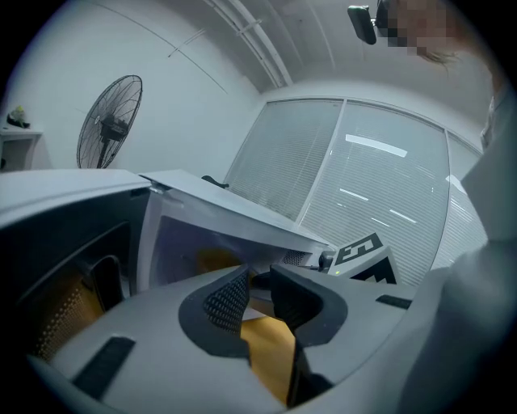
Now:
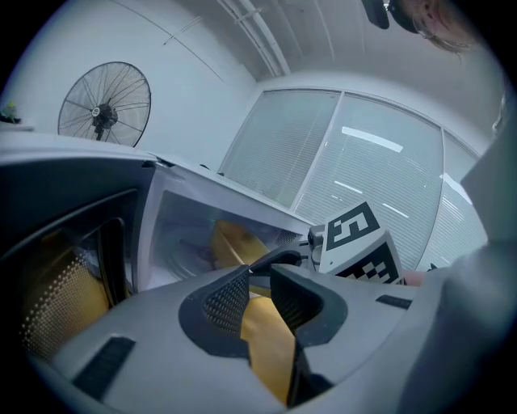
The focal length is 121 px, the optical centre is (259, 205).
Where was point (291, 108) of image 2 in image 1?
[294, 118]
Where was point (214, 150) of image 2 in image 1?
[219, 161]
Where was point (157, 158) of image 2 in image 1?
[152, 182]
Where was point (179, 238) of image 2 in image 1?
[182, 254]
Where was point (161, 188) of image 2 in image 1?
[158, 213]
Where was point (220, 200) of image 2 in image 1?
[223, 224]
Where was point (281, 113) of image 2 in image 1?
[284, 123]
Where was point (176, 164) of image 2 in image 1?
[173, 187]
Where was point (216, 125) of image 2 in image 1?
[221, 137]
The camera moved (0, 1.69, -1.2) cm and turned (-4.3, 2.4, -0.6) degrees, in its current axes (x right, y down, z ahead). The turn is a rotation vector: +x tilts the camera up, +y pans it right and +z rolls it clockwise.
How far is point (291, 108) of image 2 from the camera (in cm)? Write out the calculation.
Match in image 1: (294, 118)
Lens distortion: too large to triangulate
Depth by eye ≈ 114.5 cm
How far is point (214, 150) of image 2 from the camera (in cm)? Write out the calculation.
Match in image 1: (219, 161)
Lens distortion: small
With the camera's turn undone = (219, 161) rotated by (4.3, -2.4, 0.6) degrees = (212, 149)
Disparity in x = 212 - 214 = -2 px, too small to triangulate
Depth by eye ≈ 141.9 cm
